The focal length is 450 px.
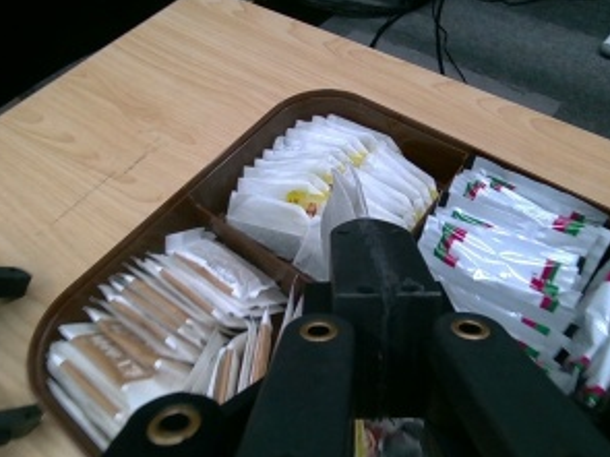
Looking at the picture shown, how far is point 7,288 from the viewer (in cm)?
30.7

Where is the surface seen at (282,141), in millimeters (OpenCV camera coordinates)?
(-16, -62, 319)

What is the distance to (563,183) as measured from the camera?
1.072ft

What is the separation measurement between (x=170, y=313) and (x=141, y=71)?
0.981 feet

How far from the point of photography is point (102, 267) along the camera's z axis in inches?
9.98

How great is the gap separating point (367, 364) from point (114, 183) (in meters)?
0.34

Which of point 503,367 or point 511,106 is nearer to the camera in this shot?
point 503,367

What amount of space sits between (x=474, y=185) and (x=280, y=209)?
122 mm

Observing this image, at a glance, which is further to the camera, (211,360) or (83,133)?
(83,133)

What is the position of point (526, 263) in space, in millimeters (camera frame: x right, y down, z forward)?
(118, 19, 233)

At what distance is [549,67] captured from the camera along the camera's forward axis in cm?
138.7

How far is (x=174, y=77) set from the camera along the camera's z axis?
0.44 m

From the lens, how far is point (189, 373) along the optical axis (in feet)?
0.74

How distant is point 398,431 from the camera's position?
0.648 ft

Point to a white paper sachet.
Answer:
(340, 218)

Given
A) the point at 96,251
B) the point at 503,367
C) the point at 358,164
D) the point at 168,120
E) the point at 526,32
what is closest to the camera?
the point at 503,367

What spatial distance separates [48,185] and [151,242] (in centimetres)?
16.7

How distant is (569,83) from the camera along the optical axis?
1.34m
